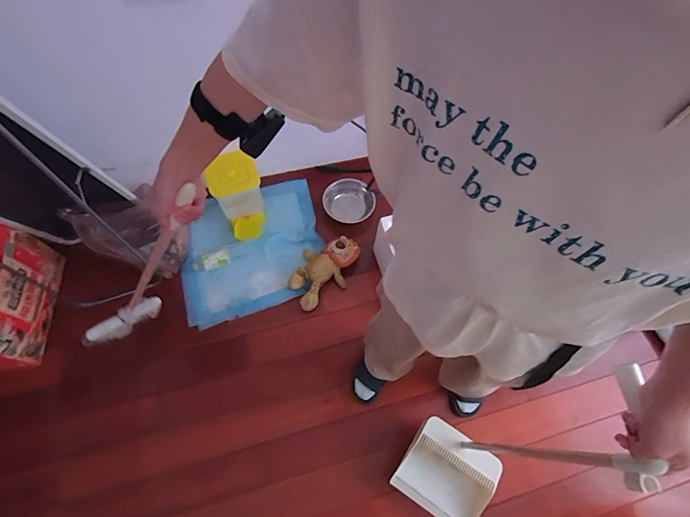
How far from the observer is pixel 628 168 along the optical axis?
181 millimetres

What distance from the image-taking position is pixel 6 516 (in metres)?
1.086

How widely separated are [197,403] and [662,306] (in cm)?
128.0

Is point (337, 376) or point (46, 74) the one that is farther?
point (337, 376)

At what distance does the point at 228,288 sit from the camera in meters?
1.367

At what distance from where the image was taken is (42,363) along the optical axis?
1.263 meters

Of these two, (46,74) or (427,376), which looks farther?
(427,376)

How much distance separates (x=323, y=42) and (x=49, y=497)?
4.787 ft

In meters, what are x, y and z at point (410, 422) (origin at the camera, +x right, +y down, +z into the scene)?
(0.224, 0.564, 1.242)

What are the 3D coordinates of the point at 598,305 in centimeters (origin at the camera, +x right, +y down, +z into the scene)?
(18.3, 3.4, 26.0)

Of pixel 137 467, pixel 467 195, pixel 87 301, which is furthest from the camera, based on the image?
pixel 87 301

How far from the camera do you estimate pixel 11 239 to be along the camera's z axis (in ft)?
3.788

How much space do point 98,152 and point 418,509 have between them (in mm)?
1546

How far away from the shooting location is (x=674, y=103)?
0.500 feet

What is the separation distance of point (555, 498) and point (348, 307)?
3.058 feet

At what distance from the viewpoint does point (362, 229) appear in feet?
4.909

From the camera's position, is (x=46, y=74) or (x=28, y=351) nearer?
(x=46, y=74)

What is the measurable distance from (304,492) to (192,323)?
68.0cm

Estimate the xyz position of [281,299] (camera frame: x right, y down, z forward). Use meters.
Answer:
(-0.238, 0.153, 1.358)

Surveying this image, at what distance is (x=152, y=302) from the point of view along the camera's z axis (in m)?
1.191

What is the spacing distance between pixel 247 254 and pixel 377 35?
1.273 metres

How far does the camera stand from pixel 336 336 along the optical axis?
4.340 ft

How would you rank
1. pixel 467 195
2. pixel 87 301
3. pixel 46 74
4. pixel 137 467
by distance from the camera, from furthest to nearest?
pixel 87 301
pixel 137 467
pixel 46 74
pixel 467 195
